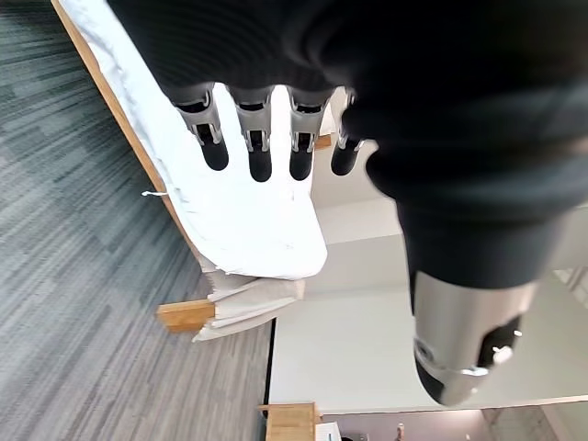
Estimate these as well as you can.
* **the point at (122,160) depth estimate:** 103.1 centimetres
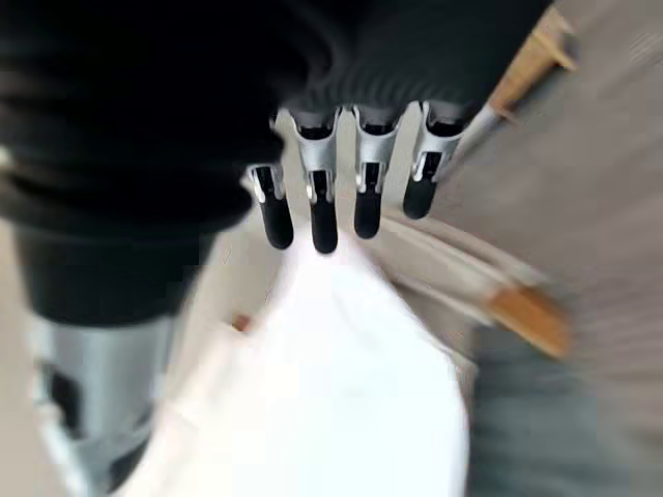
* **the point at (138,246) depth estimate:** 6.5 centimetres
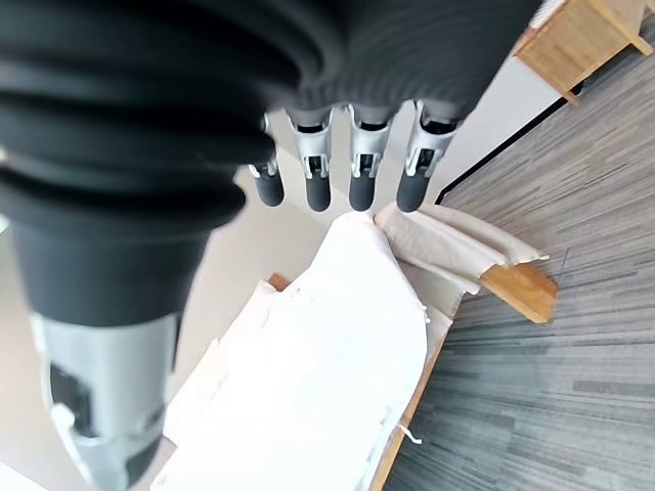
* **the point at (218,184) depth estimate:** 6.4 centimetres
